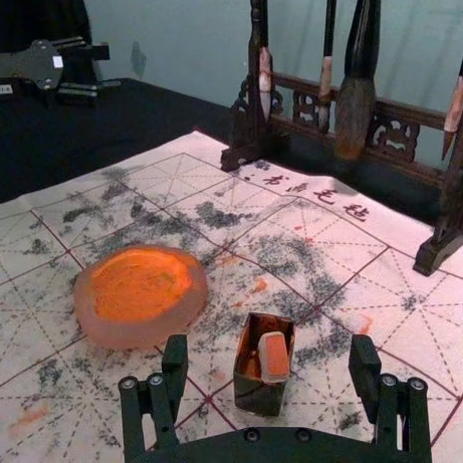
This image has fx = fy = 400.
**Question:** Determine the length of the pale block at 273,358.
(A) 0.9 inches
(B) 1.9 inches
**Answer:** (A) 0.9 inches

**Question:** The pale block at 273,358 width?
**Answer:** 0.5 inches

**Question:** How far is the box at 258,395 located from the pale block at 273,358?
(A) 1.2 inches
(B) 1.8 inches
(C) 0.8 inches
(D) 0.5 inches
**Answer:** (A) 1.2 inches

